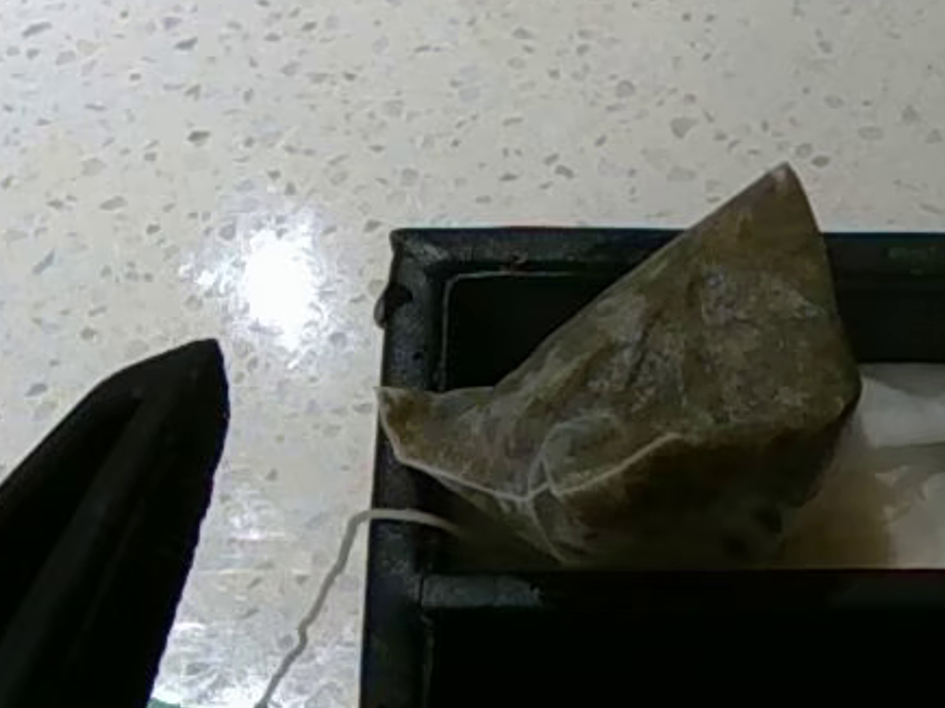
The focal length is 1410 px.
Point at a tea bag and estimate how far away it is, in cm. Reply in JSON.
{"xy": [637, 452], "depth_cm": 12.8}
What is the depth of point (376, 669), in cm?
13.8
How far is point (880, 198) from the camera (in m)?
0.275
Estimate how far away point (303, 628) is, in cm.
22.3
